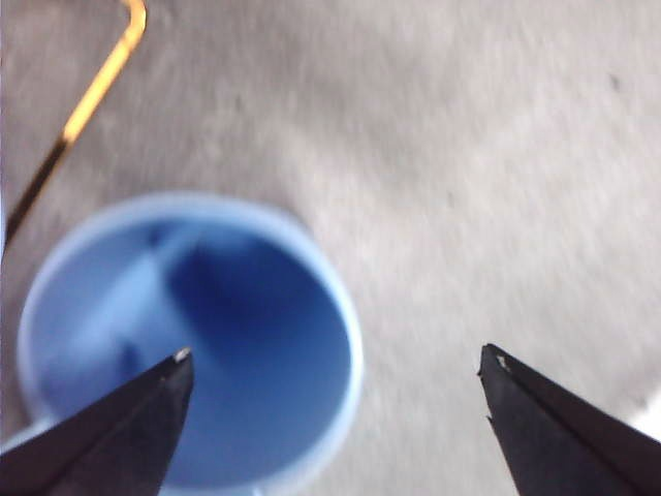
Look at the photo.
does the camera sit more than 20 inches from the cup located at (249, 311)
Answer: No
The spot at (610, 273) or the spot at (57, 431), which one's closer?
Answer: The spot at (57, 431)
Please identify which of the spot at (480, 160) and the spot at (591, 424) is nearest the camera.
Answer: The spot at (591, 424)
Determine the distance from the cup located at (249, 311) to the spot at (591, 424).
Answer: ~6.5 inches
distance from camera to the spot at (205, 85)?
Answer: ~8.0 inches
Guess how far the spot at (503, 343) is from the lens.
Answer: ~9.1 inches
